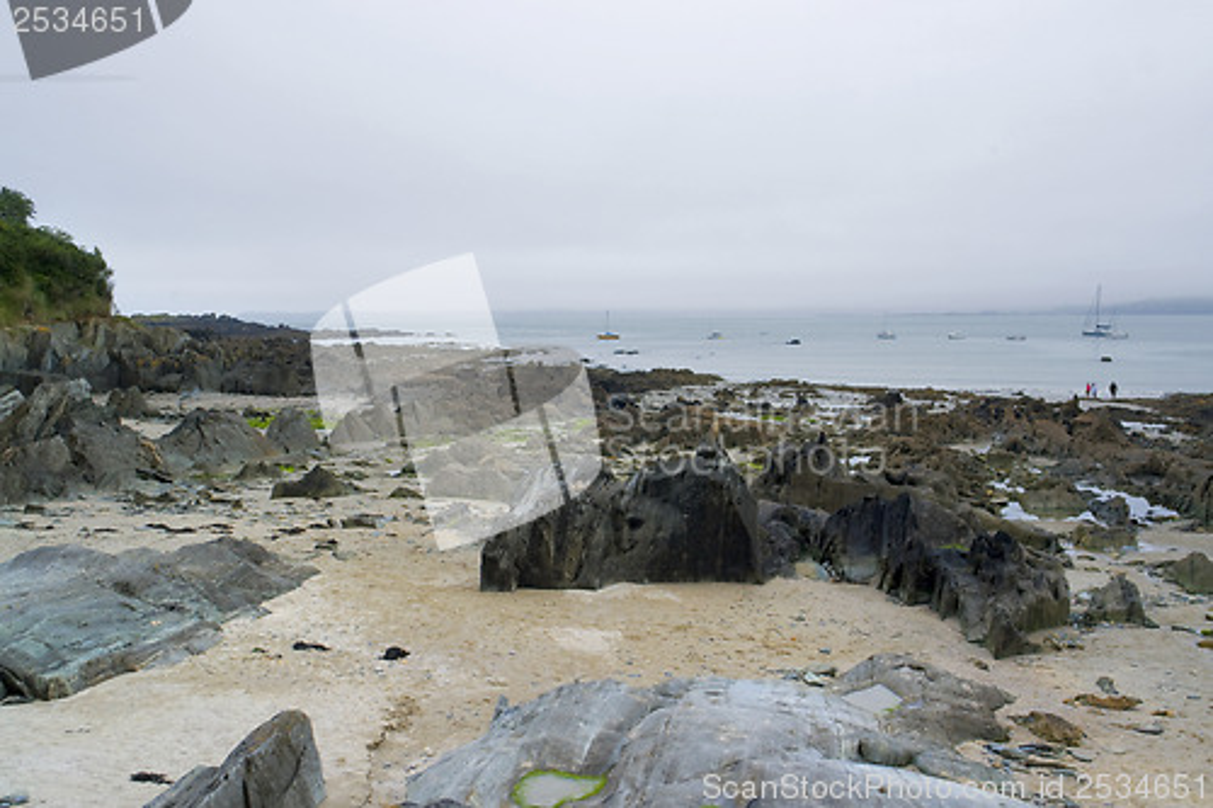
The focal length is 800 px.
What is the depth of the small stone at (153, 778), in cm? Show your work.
Edge pixels: (130, 776), (172, 781)
Physical span ≈ 33.5 cm
Span in pixels = √((172 − 130)² + (781 − 776)²) = 42 px
Distance from the camera = focal length × physical span ÷ span in pixels = 800 × 33.5 ÷ 42 = 638.1 cm
